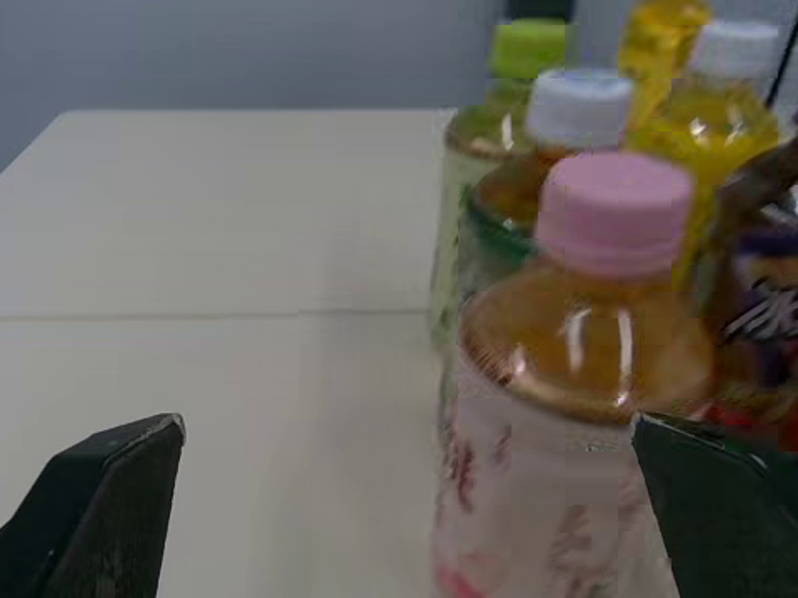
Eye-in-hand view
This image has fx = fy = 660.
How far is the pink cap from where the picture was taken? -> 5.3 inches
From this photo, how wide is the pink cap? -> 1.2 inches
